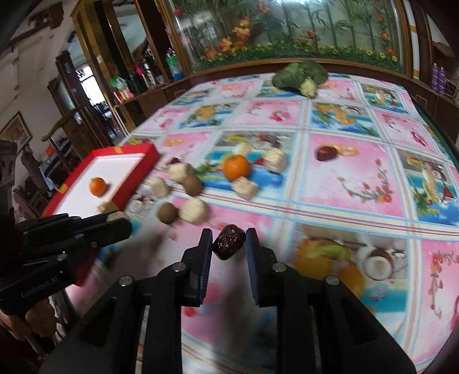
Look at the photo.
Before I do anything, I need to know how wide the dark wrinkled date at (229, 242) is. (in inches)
0.7
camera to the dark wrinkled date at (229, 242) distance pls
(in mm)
116
